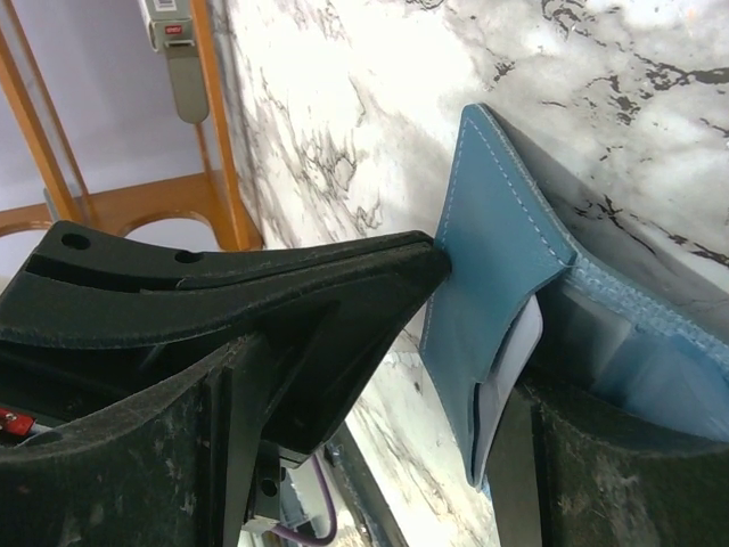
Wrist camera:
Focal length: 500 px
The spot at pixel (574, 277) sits 0.096 metres from the camera.
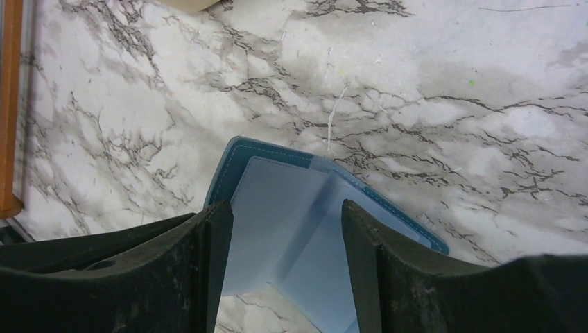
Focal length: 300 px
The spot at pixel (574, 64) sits 0.135 metres from the camera.
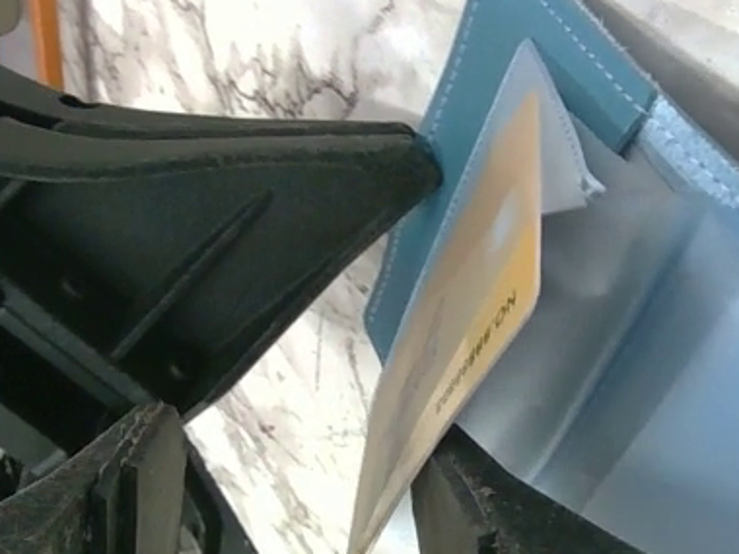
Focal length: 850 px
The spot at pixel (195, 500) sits 0.403 metres from the camera.
